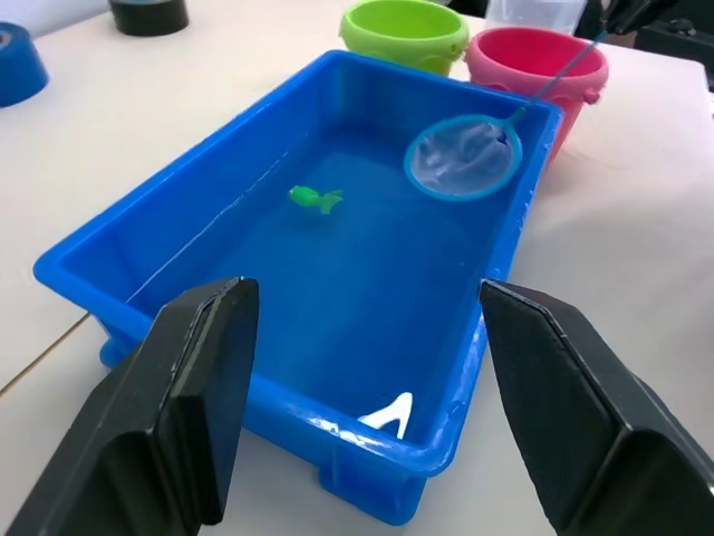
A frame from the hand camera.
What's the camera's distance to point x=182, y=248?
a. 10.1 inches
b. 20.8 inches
a.
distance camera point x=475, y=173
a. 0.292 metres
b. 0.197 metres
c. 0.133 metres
a.
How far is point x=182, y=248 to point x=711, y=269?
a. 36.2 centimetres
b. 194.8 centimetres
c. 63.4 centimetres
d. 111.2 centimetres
a.
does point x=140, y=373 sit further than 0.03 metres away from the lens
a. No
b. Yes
b.
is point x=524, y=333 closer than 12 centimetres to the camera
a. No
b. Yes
b.
